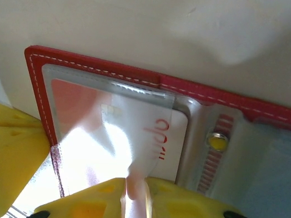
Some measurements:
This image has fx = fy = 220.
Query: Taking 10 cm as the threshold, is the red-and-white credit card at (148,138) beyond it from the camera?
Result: No
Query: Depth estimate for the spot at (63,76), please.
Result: About 8 cm
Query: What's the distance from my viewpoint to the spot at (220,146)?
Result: About 7 cm
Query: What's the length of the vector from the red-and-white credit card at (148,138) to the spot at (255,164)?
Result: About 3 cm
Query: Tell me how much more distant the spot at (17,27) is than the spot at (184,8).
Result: About 3 cm
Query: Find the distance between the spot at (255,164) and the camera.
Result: About 7 cm
